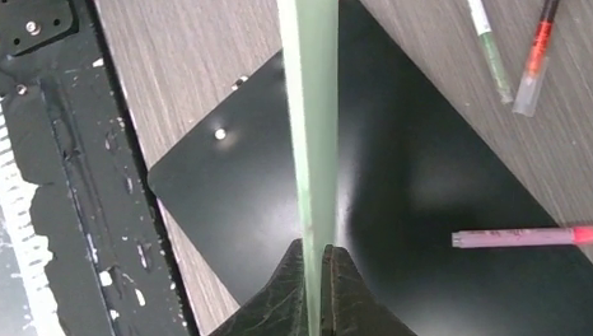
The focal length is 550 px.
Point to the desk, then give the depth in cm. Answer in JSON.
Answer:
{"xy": [169, 13], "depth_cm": 46.3}

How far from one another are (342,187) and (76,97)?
240mm

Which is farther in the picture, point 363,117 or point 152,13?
point 152,13

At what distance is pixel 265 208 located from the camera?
1.376 ft

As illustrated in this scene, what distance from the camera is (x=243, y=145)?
1.400 feet

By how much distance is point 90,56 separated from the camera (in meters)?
0.48

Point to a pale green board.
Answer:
(303,38)

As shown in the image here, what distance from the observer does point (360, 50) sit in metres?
0.41

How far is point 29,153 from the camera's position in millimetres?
477

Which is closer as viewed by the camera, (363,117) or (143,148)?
(363,117)

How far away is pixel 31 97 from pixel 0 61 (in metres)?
0.05

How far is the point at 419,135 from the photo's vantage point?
0.40 meters

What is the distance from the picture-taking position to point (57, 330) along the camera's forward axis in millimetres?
455

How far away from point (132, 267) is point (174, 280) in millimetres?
37

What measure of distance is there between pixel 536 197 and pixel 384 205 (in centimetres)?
10.7

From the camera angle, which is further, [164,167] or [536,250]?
[164,167]

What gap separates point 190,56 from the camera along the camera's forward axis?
1.491 ft

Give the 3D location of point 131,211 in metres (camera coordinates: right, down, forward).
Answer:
(-0.133, 0.036, 0.452)

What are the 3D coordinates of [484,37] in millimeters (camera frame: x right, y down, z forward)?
(135, -93, 391)
